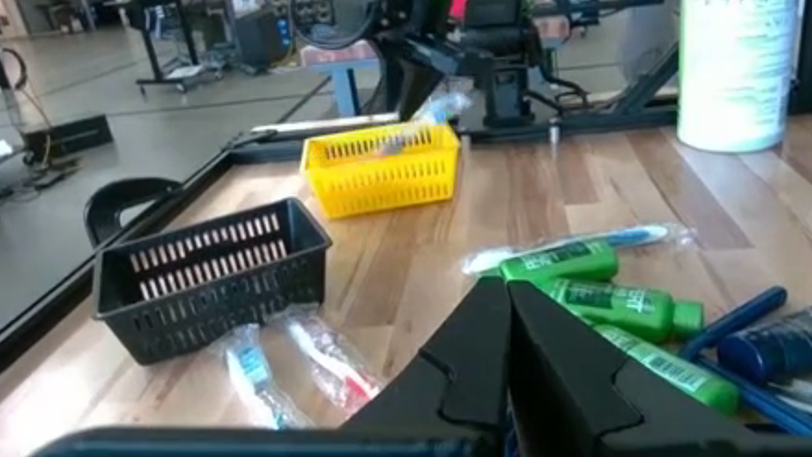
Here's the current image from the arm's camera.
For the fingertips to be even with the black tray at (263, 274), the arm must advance 27 cm.
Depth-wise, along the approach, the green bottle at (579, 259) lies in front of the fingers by 28 cm.
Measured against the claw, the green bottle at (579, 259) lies right.
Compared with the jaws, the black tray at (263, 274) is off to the left.
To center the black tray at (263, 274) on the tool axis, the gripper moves 14 cm to the left and 12 cm down.
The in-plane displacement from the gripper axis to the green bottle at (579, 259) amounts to 8 cm to the right and 12 cm down.
